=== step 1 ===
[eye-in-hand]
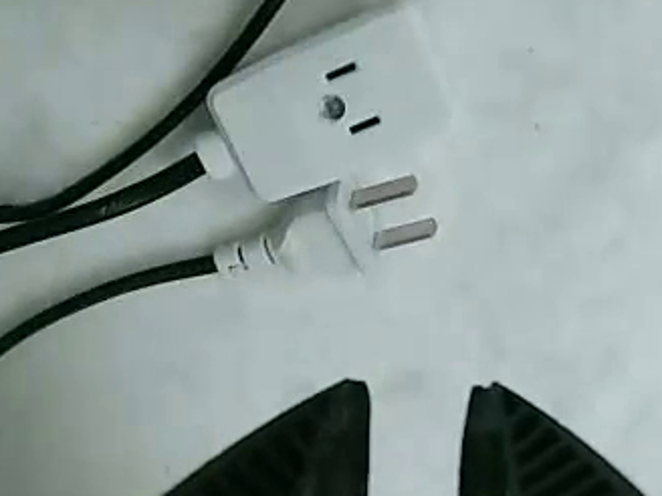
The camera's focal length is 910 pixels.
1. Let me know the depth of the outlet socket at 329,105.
197 mm
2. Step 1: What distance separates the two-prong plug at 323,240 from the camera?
220 mm
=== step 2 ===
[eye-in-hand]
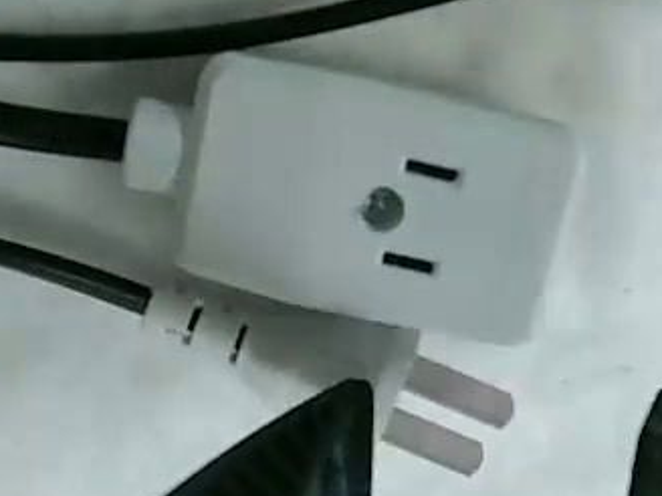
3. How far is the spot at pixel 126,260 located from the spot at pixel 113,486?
36 mm
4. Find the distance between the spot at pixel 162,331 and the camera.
137 mm
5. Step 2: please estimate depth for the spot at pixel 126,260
133 mm
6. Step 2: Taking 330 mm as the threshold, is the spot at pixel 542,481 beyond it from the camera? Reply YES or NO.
NO
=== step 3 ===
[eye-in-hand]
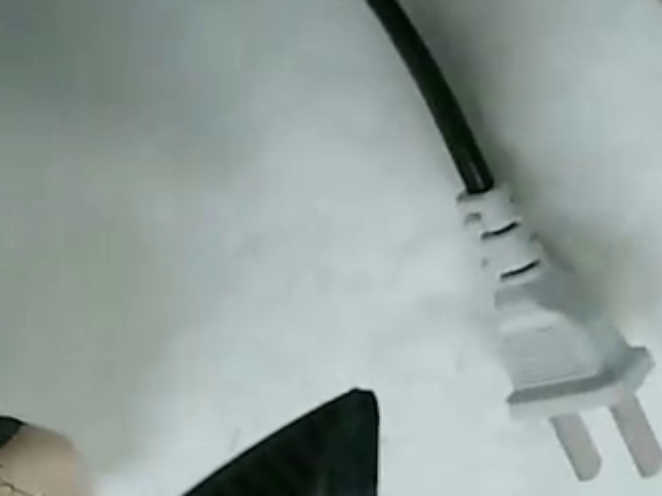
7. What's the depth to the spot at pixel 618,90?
130 mm
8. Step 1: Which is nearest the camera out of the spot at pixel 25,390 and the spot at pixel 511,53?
the spot at pixel 511,53
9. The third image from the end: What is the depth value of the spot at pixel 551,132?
212 mm
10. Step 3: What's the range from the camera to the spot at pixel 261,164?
150 mm
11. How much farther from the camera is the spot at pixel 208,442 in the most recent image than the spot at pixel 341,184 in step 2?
69 mm
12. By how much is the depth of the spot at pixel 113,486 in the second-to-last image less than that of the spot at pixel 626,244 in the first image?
74 mm
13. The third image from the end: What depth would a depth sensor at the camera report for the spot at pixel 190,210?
225 mm
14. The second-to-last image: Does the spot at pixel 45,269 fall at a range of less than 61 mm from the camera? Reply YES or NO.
NO
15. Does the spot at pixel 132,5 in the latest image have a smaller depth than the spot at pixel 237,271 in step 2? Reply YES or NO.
NO
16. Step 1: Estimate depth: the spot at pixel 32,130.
223 mm
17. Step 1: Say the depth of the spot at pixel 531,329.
225 mm
